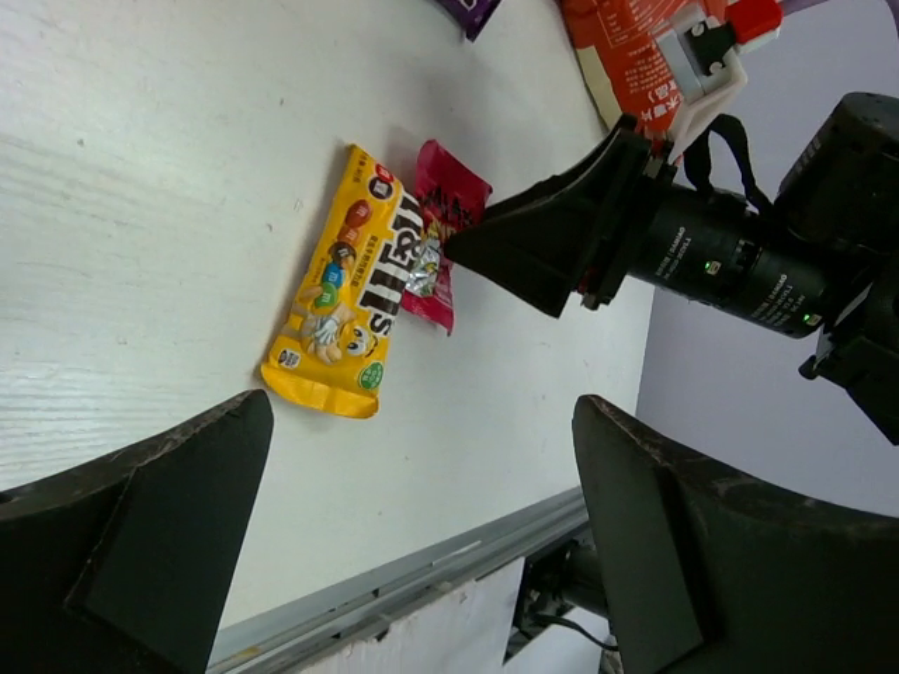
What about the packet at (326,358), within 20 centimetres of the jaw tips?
Yes
